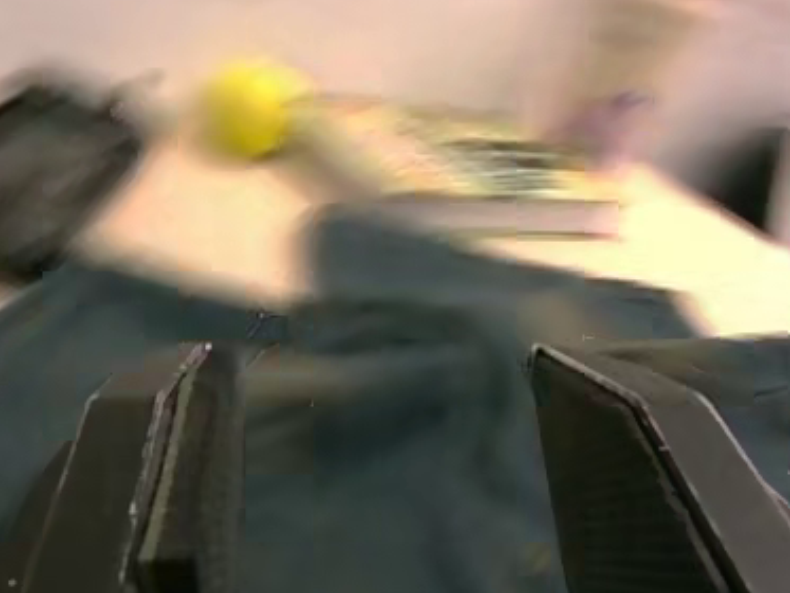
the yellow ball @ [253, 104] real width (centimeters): 6.8
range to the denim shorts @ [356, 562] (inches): 11.0
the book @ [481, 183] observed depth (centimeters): 58.5
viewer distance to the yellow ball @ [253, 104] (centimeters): 56.4
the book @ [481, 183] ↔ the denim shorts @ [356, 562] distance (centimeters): 37.9
